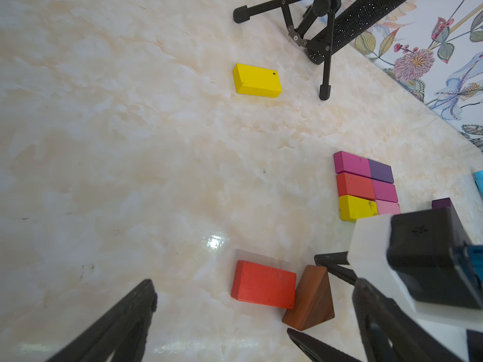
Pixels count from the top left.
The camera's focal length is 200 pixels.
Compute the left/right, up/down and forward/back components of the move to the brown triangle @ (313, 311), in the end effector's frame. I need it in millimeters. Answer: The TCP reaches the brown triangle @ (313, 311) after a tool-frame translation of 52 millimeters to the right, 94 millimeters down and 48 millimeters forward.
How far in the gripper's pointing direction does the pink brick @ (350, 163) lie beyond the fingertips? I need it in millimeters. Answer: Roughly 203 millimeters.
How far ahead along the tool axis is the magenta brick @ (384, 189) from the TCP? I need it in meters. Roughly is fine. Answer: 0.21 meters from the fingertips.
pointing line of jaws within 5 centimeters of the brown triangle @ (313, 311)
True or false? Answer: false
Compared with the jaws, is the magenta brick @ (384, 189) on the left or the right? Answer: The magenta brick @ (384, 189)? right.
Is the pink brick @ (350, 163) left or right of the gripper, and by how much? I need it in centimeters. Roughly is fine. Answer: About 13 centimeters to the right, I think.
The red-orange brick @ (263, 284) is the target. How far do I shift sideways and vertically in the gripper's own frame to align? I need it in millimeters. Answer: It's 7 millimeters to the right and 75 millimeters down in the gripper's frame.
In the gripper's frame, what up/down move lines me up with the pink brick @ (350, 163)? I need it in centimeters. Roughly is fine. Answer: The up/down offset of the pink brick @ (350, 163) from the tool axis, in the gripper's own frame, is 3 centimeters down.
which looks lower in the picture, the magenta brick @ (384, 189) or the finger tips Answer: In the picture, the finger tips appear lower than the magenta brick @ (384, 189).
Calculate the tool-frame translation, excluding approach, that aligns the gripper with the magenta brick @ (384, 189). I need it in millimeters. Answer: To line the gripper up with the magenta brick @ (384, 189) in its own frame, it should move 197 millimeters to the right and 70 millimeters down.
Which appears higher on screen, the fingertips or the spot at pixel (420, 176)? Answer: In the photo, the spot at pixel (420, 176) appears higher than the fingertips.
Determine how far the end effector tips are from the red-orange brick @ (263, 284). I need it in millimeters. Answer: About 96 millimeters from the red-orange brick @ (263, 284).
